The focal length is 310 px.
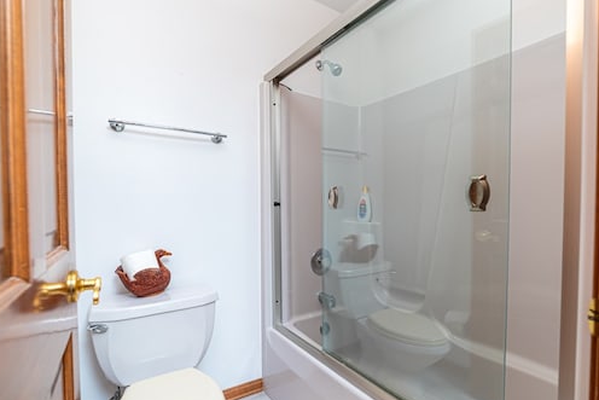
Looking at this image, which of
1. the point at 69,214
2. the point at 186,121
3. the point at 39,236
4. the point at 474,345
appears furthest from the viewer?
the point at 186,121

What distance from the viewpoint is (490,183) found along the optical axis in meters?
1.26

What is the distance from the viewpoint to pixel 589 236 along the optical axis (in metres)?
0.44

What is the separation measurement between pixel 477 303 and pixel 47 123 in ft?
5.09

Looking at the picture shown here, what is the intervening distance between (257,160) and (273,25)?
779 mm

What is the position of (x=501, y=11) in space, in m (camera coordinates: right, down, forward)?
(0.78, -0.72, 1.22)

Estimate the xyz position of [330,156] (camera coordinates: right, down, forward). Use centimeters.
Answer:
(18, -24, 180)

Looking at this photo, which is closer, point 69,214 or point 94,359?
point 69,214

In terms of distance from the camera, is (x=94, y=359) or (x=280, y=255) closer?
(x=94, y=359)

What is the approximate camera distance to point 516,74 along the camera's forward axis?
131cm

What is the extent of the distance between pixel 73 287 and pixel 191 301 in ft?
2.88

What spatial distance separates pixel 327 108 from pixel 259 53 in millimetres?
488

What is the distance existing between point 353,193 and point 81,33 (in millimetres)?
1424

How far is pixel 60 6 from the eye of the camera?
2.04ft

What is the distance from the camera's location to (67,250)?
2.07 feet

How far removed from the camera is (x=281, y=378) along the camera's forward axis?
1567mm

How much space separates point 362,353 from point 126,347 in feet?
3.31

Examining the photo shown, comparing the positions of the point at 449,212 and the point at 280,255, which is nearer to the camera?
the point at 449,212

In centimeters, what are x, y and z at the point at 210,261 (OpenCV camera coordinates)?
(-46, 33, 162)

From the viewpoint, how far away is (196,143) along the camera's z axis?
159cm

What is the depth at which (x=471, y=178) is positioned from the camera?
4.34 feet

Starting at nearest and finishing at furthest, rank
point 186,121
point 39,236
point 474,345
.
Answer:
point 39,236
point 474,345
point 186,121

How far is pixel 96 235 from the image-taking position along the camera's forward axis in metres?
1.37
